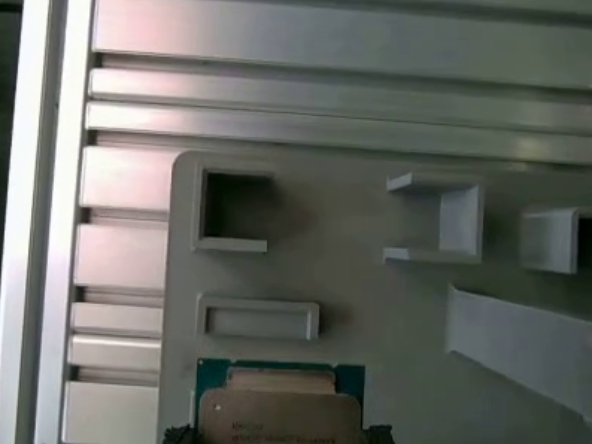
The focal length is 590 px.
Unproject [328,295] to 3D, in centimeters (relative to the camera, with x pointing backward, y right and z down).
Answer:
(-29.7, 1.6, 3.6)

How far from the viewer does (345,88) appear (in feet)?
1.007

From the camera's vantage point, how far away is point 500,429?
30.6 centimetres

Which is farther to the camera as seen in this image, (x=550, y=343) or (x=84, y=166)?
(x=84, y=166)

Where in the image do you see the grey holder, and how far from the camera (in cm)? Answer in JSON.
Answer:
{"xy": [424, 328], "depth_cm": 30.2}

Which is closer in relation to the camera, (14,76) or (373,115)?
(373,115)

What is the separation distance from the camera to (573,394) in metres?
0.189

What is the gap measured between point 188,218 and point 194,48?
8.7 cm

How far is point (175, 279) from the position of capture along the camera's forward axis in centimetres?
28.8

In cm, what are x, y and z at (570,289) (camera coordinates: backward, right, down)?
(-31.2, 13.8, 3.4)

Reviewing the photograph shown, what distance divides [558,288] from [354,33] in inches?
6.52

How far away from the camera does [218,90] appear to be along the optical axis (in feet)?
0.983

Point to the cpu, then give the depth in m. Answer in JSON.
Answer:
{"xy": [282, 437], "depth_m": 0.153}

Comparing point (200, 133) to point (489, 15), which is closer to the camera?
point (200, 133)

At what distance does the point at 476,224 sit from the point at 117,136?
178 mm

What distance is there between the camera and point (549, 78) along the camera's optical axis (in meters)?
0.318

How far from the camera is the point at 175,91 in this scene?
0.297 meters

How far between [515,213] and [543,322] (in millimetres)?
104

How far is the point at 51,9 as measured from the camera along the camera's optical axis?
0.950ft
